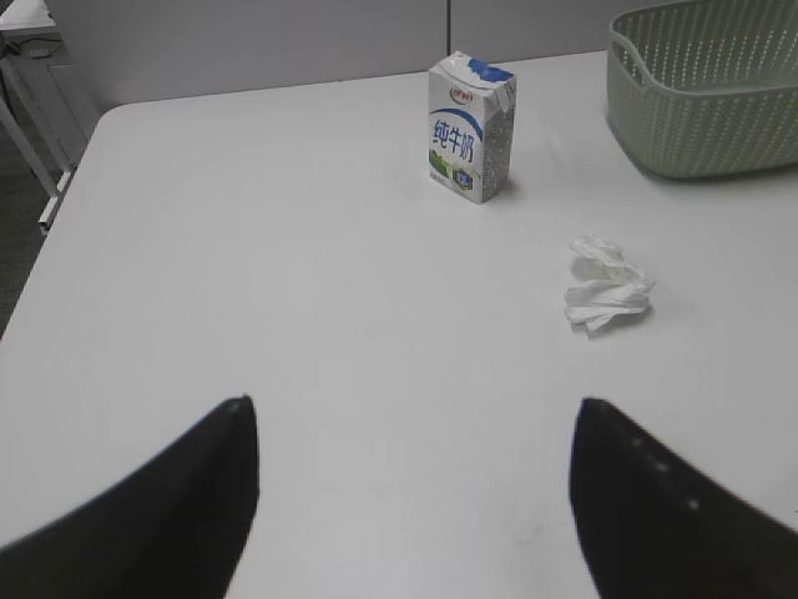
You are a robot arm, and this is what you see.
State the up/down offset of the milk carton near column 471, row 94 from the gripper's pointing line in the tool frame.
Answer:
38 mm up
Measured only along the gripper's pointing direction, how far away from the fingertips is the milk carton?
Answer:
368 mm
The milk carton sideways from the fingers: how far?
Answer:
49 mm right
